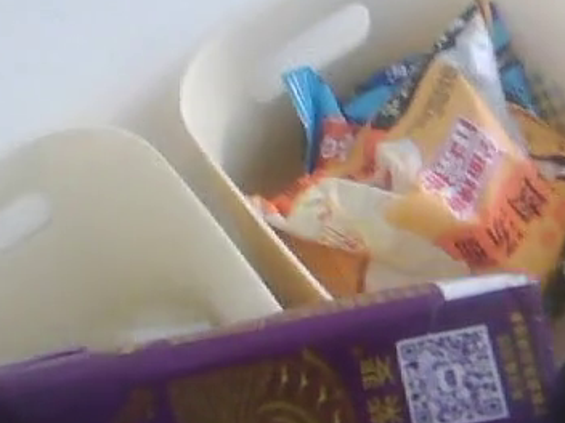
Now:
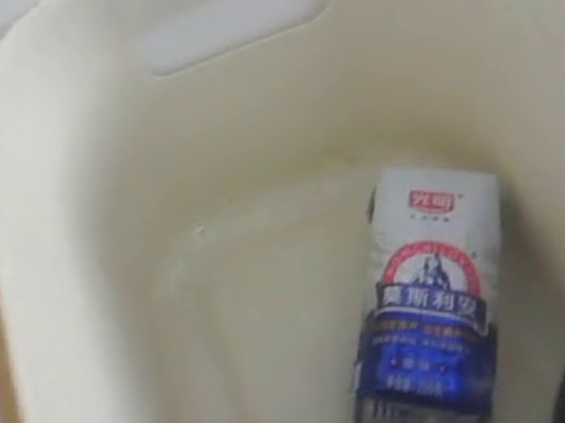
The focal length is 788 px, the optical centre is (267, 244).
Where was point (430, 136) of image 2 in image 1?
[169, 293]
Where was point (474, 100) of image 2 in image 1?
[179, 265]
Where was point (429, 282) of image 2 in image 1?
hidden
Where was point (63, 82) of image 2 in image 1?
out of view
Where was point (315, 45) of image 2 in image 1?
[59, 244]
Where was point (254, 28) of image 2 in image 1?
[4, 242]
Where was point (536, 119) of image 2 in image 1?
[207, 277]
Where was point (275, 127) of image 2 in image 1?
[47, 309]
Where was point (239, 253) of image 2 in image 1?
hidden
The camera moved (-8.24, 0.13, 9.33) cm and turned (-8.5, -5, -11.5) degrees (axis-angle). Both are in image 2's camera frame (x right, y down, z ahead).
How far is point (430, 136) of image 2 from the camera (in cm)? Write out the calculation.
Match in image 1: (169, 293)
Lens distortion: small
With the camera's turn undone = (169, 293) rotated by (8.5, 5, 11.5) degrees = (242, 163)
Parallax in x = 242 - 430 = -188 px
Pixels from centre = 242 - 267 = -25 px
Depth = (focal length * move right - pixels from centre * move ahead) / parallax = (788 * (-8.24) - (-25) * 9.33) / (-188) = (-6493.12 - (-233.25)) / (-188) = -6259.87 / (-188) = 33.3 cm
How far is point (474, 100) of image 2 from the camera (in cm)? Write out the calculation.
Match in image 1: (179, 265)
Lens distortion: small
With the camera's turn undone = (179, 265) rotated by (8.5, 5, 11.5) degrees = (257, 137)
Parallax in x = 257 - 474 = -217 px
Pixels from centre = 257 - 267 = -10 px
Depth = (focal length * move right - pixels from centre * move ahead) / parallax = (788 * (-8.24) - (-10) * 9.33) / (-217) = (-6493.12 - (-93.3)) / (-217) = -6399.82 / (-217) = 29.5 cm
